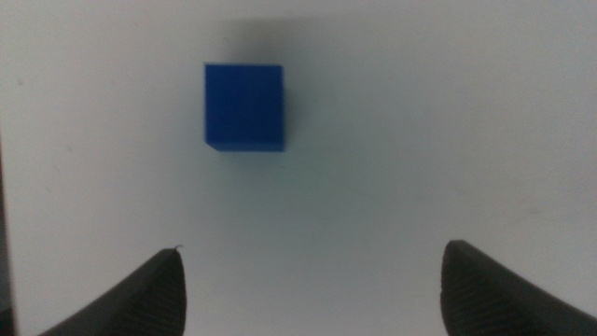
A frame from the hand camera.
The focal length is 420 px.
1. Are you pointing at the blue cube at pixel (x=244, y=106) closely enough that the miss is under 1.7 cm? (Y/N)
N
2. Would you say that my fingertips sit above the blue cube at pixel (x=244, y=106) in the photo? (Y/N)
N
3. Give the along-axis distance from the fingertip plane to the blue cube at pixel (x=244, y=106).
157 mm
